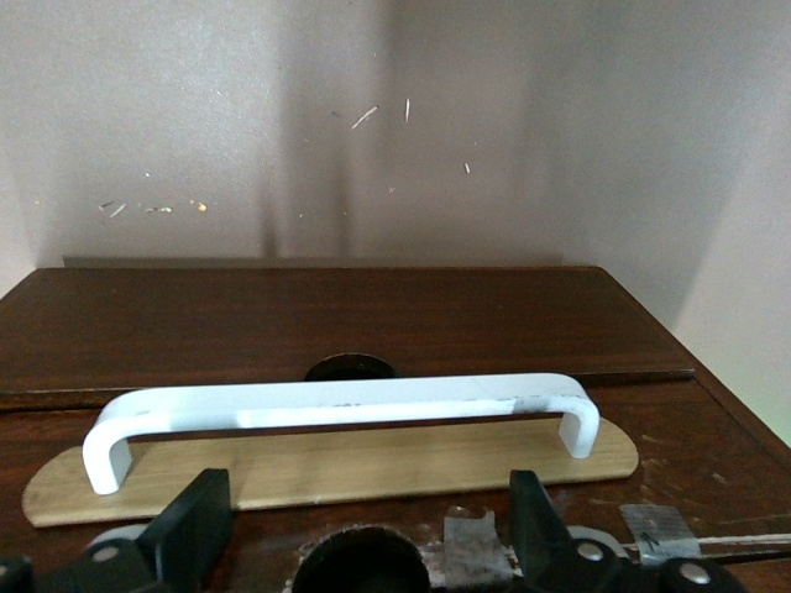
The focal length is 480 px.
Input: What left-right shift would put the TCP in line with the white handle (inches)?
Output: Left by 2.3 inches
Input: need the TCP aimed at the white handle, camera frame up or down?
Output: Up
